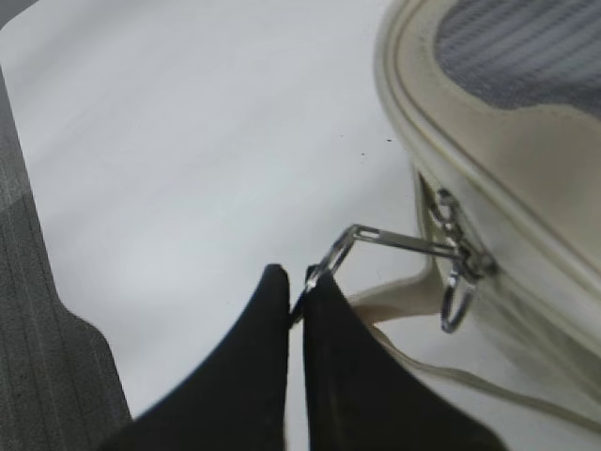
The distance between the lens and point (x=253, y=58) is 0.31 m.
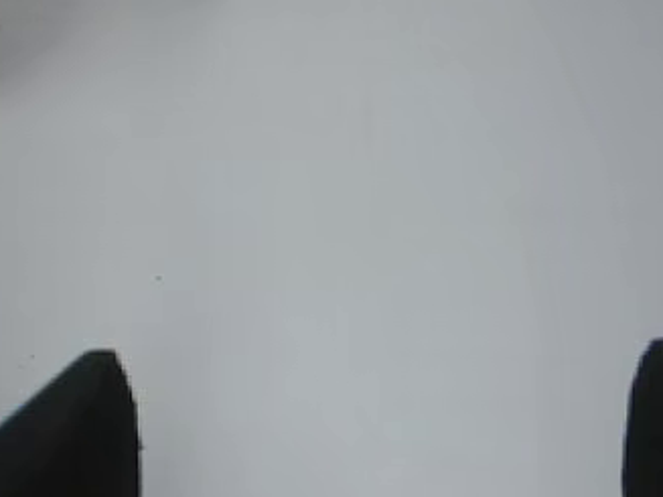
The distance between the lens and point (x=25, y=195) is 0.43 m.
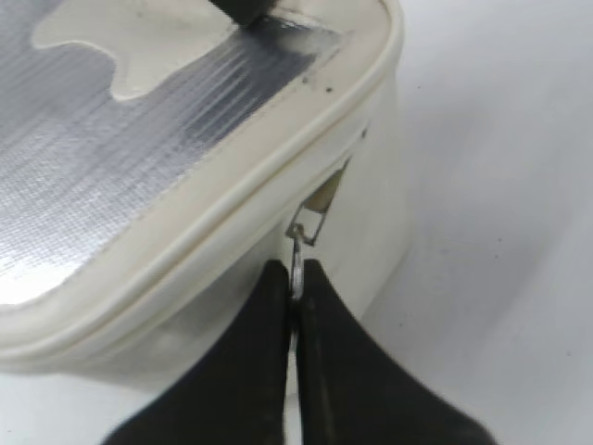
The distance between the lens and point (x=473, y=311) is 0.19 m.
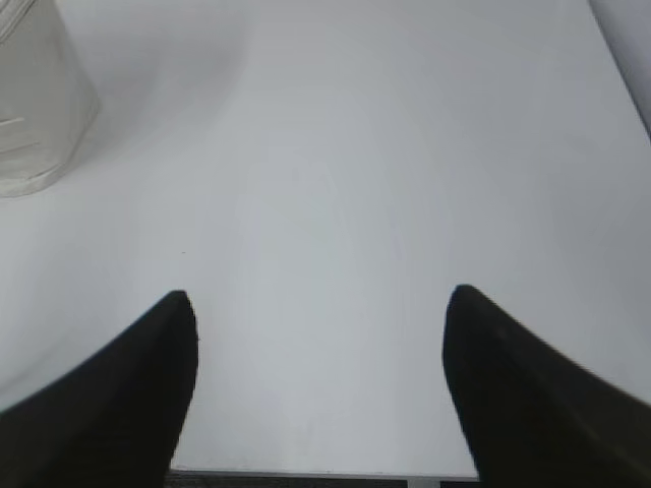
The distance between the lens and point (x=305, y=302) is 0.36 m.
